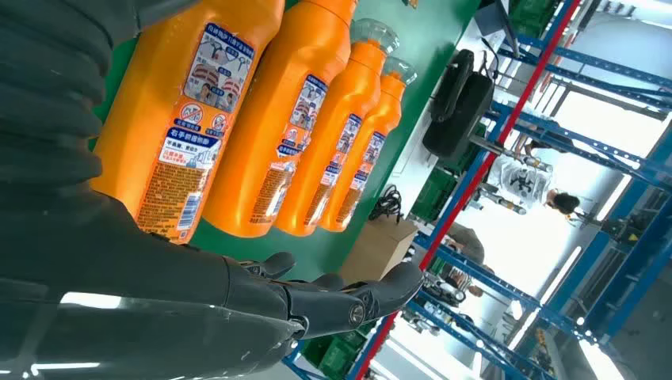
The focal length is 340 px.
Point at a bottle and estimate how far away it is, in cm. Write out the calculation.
Position in the image: (353, 95)
Edge pixels: (297, 235), (381, 23)
Size in the image = sqrt((381 - 297)^2 + (235 - 23)^2) = 228 px
Actual size: about 29.3 cm
Depth = focal length * actual size / size in the image = 340 * 29.3 / 228 = 43.7 cm
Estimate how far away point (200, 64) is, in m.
0.23
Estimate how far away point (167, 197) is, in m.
0.24
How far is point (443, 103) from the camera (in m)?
0.87
